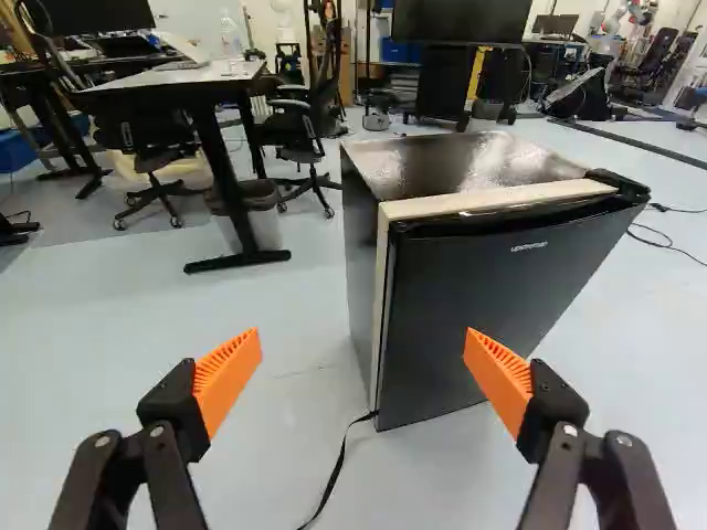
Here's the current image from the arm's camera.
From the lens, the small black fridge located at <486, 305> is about 52.2 cm away.
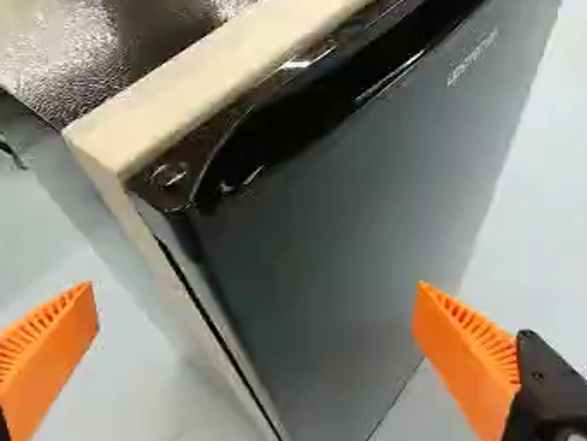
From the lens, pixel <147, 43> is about 22.1 cm away.
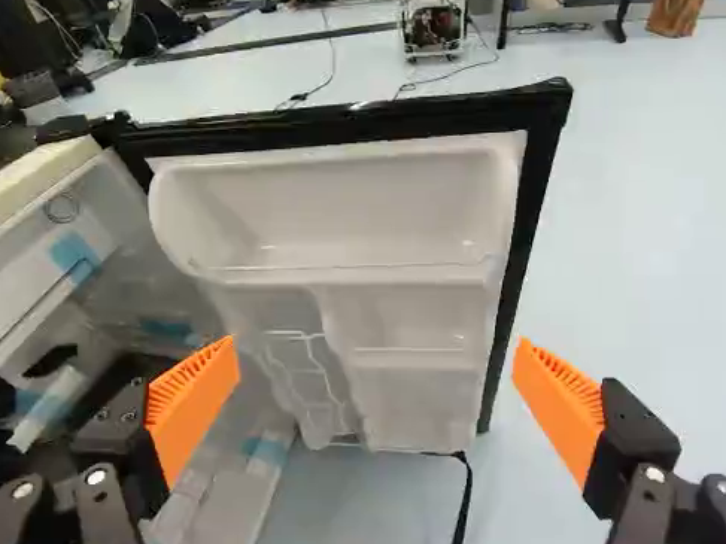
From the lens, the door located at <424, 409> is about 68.9 cm away.
